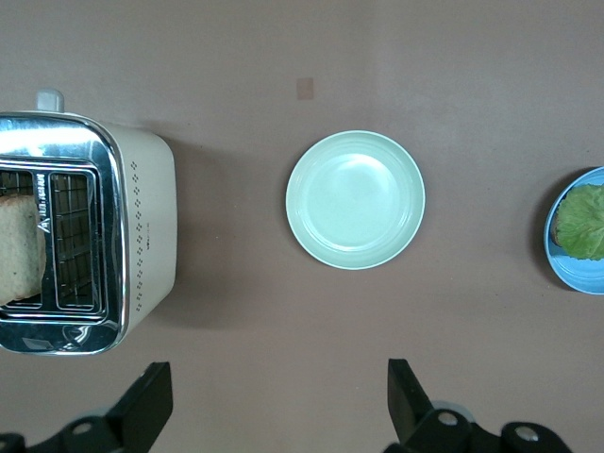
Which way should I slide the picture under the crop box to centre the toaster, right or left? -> Right
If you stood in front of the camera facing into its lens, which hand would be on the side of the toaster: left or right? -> Right
